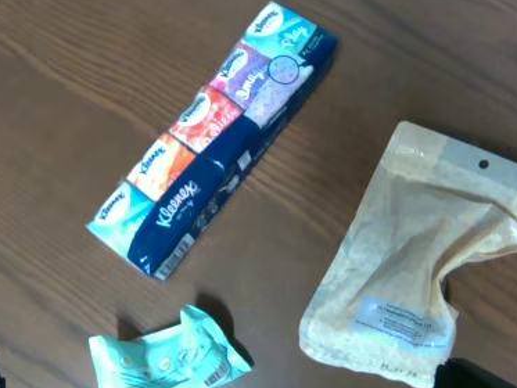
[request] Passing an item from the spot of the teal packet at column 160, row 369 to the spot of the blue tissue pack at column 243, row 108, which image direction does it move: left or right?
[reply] right
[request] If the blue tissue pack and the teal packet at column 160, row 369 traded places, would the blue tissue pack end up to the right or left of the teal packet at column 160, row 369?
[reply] left
